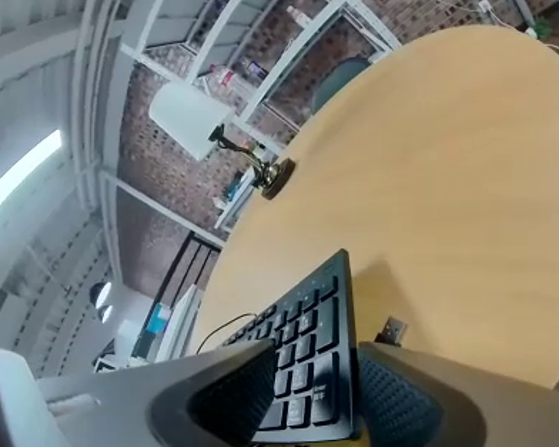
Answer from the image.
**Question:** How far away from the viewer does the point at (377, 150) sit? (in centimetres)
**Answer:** 24.9 centimetres.

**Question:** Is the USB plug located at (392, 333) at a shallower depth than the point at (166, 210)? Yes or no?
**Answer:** Yes.

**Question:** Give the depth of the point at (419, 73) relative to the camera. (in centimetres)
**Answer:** 26.0 centimetres.

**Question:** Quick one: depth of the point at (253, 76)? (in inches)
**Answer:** 67.7 inches.

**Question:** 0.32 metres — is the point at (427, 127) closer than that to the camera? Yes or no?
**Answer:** Yes.

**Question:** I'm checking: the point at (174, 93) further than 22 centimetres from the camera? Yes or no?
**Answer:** Yes.

